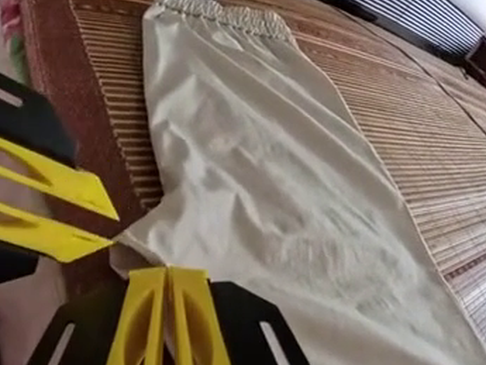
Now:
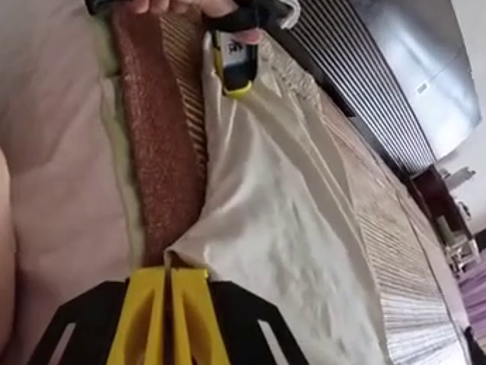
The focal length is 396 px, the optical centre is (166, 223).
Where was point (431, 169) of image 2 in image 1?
[484, 42]
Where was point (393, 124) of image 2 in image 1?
[424, 11]
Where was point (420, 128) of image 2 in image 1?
[453, 5]
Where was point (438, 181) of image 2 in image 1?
out of view
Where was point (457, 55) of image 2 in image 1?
out of view
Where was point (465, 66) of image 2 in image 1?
out of view
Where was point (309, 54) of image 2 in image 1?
out of view
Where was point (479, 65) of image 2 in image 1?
out of view
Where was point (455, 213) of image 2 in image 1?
out of view
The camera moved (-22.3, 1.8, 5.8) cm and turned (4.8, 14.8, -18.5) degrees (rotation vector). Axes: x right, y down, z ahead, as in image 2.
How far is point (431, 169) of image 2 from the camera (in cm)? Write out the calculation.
Match in image 1: (484, 42)
Lens distortion: too large to triangulate
Depth ~ 361.5 cm
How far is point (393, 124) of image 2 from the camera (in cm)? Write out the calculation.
Match in image 1: (424, 11)
Lens distortion: too large to triangulate
Depth ~ 277.4 cm
